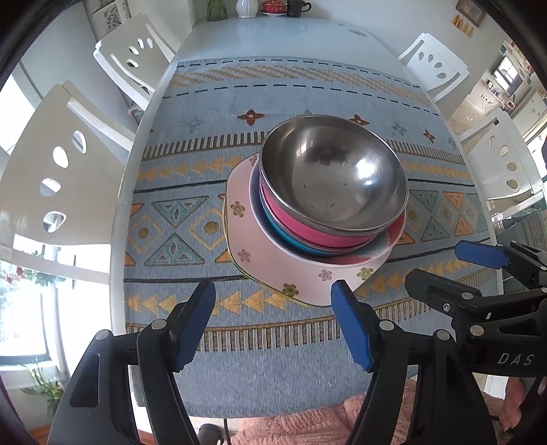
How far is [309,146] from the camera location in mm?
170

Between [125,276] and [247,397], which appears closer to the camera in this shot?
[247,397]

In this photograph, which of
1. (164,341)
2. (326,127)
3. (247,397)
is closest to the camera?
(164,341)

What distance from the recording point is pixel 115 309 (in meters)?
0.21

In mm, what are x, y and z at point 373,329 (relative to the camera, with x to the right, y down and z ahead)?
(42, 41, 72)

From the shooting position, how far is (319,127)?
0.546 feet

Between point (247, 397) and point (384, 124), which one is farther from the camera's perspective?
point (384, 124)

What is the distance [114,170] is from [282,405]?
0.53 metres

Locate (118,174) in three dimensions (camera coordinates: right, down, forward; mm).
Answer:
(-345, -123, 371)

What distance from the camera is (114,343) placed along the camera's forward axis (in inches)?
2.44

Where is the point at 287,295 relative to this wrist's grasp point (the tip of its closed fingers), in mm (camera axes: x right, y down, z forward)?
(15, 26, 55)

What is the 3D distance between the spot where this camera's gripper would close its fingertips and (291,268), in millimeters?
75

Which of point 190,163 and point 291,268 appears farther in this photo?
point 190,163

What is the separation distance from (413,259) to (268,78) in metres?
0.42

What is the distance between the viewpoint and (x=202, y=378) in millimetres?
196

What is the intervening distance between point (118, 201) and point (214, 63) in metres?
0.38

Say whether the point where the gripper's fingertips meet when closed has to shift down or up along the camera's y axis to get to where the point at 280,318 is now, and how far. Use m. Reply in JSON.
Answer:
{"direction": "down", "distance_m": 0.067}

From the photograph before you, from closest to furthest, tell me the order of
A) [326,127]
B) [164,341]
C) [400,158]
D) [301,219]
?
[164,341] → [301,219] → [326,127] → [400,158]

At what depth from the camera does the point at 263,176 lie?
13.4cm

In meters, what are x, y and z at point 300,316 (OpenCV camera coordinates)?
(0.033, 0.101, 0.228)

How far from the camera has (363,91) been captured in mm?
364

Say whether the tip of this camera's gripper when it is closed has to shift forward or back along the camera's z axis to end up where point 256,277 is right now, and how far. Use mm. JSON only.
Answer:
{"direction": "forward", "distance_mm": 59}

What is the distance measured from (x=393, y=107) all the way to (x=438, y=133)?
139 mm

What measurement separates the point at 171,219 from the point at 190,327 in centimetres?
20.6

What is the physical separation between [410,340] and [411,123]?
474 mm

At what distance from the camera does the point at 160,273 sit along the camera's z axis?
0.23m

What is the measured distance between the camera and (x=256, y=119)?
12.25 inches
